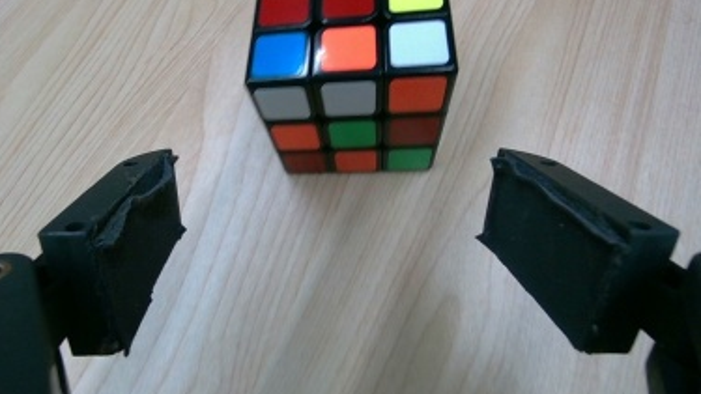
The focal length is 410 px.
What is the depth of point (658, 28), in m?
0.16
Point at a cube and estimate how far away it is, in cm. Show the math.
Location: (348, 62)
Endpoints: (247, 66), (457, 66)
Apparent size = 457 - 247 = 210 px
Actual size ≈ 5.5 cm
Depth = focal length * actual size / apparent size = 410 * 5.5 / 210 = 10.7 cm
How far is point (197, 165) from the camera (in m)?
0.17
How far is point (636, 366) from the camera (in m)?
0.12
